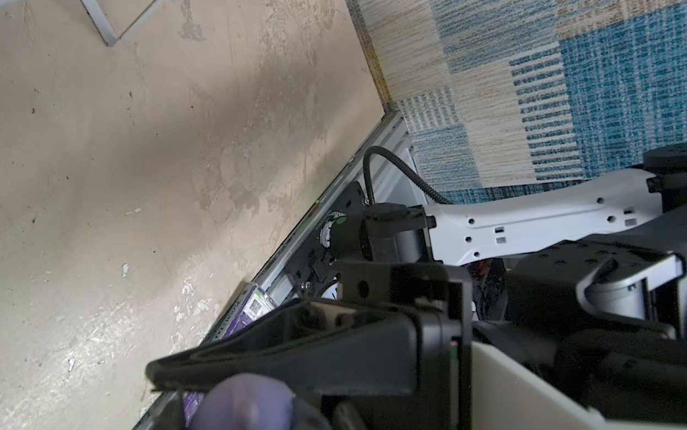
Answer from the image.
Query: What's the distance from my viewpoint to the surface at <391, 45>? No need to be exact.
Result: 68 cm
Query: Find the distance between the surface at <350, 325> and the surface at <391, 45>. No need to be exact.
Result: 64 cm
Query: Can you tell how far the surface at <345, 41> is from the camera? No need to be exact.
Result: 60 cm
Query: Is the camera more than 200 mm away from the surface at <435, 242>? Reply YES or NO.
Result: YES
